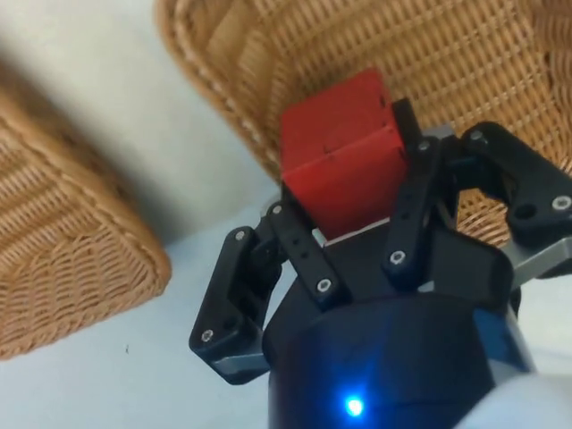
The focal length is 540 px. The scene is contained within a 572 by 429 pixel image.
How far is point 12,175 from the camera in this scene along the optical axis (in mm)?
352

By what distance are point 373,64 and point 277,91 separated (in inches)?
2.33

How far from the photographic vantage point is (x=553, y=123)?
347 mm

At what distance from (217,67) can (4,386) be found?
0.456 meters

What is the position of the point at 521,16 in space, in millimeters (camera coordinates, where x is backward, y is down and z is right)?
(-301, -114, 128)

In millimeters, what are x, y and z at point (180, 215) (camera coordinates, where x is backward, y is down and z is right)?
(-402, -6, -80)

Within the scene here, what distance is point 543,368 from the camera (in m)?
0.579

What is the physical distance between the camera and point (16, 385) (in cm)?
55.2

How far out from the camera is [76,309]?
37.9cm

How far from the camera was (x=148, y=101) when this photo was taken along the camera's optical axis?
33.3 centimetres

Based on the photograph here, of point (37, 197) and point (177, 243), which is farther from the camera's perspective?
point (177, 243)

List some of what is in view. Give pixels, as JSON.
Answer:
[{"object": "cube", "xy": [344, 152]}]

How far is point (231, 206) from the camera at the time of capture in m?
0.399

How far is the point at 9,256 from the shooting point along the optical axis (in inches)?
15.81

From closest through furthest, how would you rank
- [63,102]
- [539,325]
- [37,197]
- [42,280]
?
[63,102]
[37,197]
[42,280]
[539,325]

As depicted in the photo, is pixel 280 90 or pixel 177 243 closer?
pixel 280 90

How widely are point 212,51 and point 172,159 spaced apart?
12.6cm

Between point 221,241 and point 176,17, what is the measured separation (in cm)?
21.9
